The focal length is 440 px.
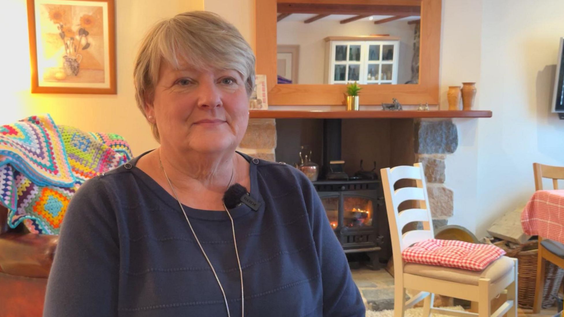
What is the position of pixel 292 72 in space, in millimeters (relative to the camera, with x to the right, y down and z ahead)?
(70, -556, 2856)

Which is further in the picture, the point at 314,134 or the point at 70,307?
the point at 314,134

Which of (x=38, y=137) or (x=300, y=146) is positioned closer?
(x=38, y=137)

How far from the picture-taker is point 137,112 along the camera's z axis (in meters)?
2.89

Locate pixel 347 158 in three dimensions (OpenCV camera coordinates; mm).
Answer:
(475, -2, 3232)

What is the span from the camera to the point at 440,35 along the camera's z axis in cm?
287

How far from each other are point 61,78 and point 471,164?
2.70m

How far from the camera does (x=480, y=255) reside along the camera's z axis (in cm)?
186

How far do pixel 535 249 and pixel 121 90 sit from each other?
2.77 metres

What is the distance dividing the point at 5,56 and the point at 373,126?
2.48 m

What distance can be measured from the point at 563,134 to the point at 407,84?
132 cm

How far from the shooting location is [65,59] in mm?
2764

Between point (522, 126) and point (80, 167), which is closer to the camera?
point (80, 167)

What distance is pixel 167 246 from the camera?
885mm

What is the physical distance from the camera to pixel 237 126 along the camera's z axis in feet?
3.25

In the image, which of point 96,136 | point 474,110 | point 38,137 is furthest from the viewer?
point 474,110

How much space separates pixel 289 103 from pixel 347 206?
810 millimetres

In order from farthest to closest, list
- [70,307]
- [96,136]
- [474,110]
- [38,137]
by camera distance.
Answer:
[474,110] > [96,136] > [38,137] > [70,307]

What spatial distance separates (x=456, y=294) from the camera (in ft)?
5.92

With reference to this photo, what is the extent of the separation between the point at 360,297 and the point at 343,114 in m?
1.66

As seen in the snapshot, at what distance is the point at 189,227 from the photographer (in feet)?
3.02

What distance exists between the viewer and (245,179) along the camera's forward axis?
1.07m

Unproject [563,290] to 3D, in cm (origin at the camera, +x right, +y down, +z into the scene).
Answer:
(179, 84, 283)
